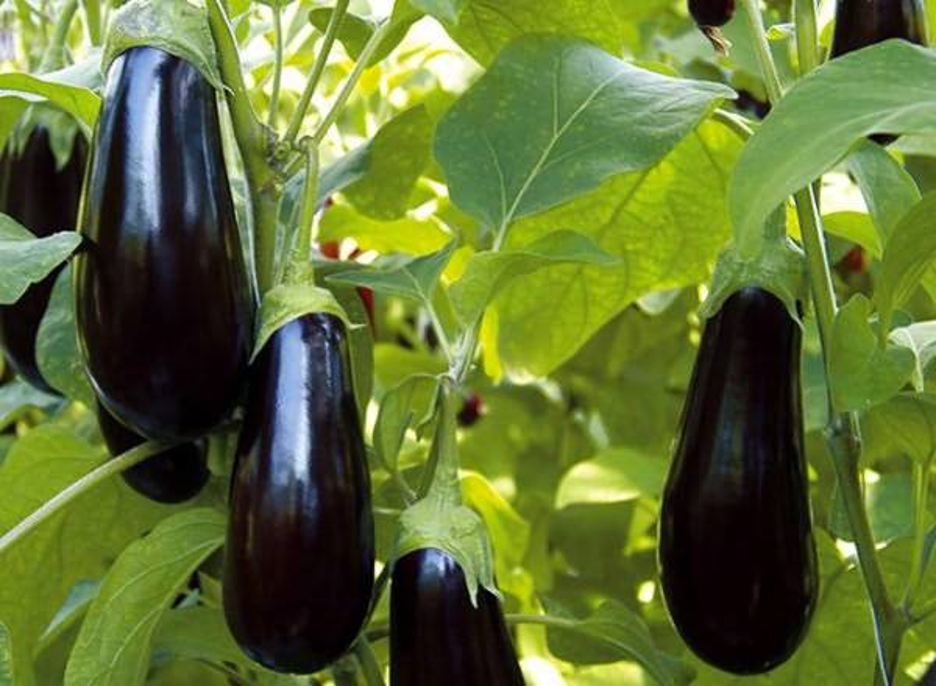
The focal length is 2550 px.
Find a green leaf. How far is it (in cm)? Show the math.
Location: (560, 127)
Endpoints: (439, 161), (729, 89)
Size in pixels = √((729 - 439)² + (161 - 89)²) = 299 px
True size ≈ 16.6 cm
Distance = focal length · true size / size in pixels = 2550 · 16.6 / 299 = 141.6 cm
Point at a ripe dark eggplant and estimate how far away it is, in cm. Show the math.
Location: (163, 256)
Endpoints: (150, 47), (172, 440)
Size in pixels = √((172 - 150)² + (440 - 47)²) = 394 px
True size ≈ 18.7 cm
Distance = focal length · true size / size in pixels = 2550 · 18.7 / 394 = 121.0 cm
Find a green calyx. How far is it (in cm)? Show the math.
Location: (448, 507)
Endpoints: (442, 379), (473, 604)
Size in pixels = √((473 - 442)² + (604 - 379)²) = 227 px
True size ≈ 11.1 cm
Distance = focal length · true size / size in pixels = 2550 · 11.1 / 227 = 124.7 cm
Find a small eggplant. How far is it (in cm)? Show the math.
Location: (300, 505)
Endpoints: (294, 671), (306, 315)
Size in pixels = √((306 - 294)² + (671 - 315)²) = 356 px
True size ≈ 16.8 cm
Distance = focal length · true size / size in pixels = 2550 · 16.8 / 356 = 120.3 cm
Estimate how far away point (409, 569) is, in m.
1.241
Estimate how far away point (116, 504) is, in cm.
155.6
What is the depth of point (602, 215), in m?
1.638
